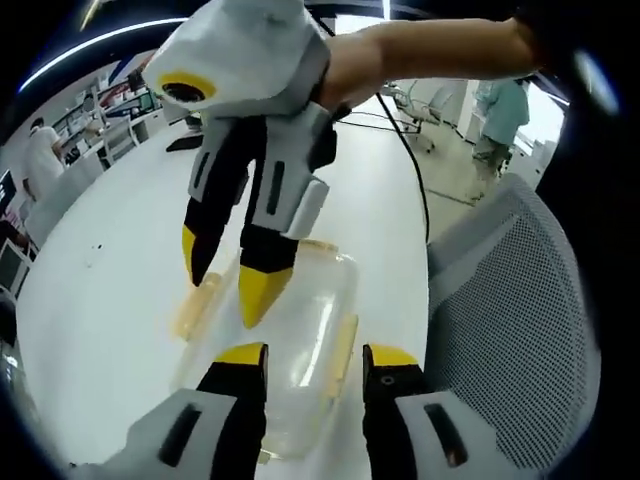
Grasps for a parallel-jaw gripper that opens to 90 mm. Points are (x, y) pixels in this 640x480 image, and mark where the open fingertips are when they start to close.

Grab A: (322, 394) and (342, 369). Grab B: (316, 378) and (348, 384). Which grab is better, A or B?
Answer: B

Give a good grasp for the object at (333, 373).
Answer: [[321, 349], [359, 360]]

